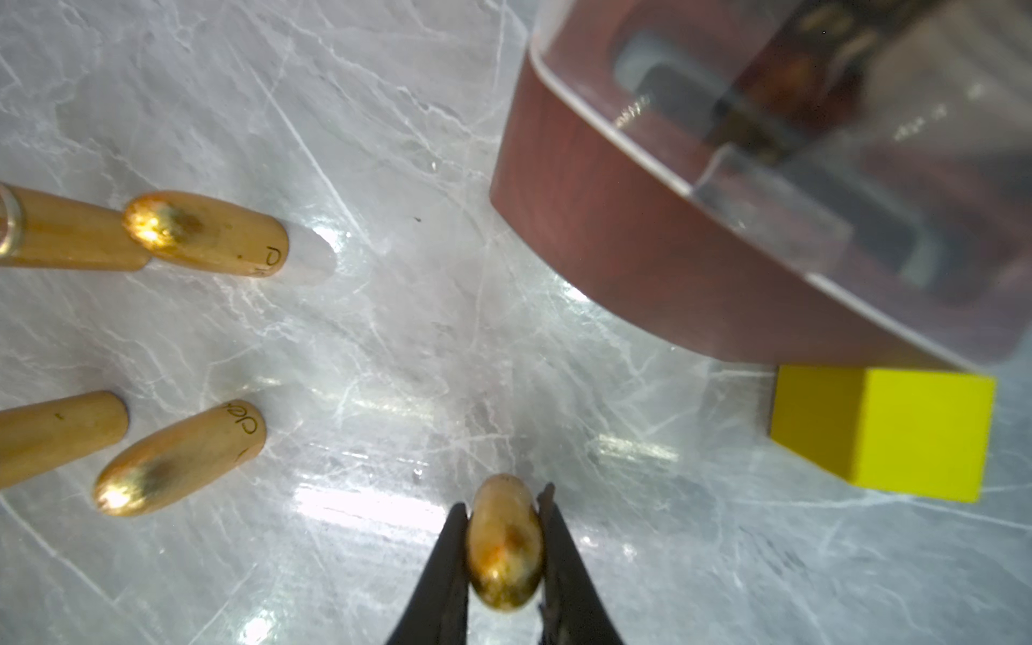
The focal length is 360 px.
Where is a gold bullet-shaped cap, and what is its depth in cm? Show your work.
Position in the image: (177, 460)
Endpoints: (163, 429), (194, 490)
Size in the image = sqrt((194 - 163)^2 + (490 - 429)^2) = 68 px
Real size: about 1.7 cm
Depth = focal length * real size / size in the image = 360 * 1.7 / 68 = 9.0 cm
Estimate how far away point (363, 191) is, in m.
0.116
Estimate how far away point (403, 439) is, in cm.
11.9
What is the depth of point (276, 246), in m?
0.111
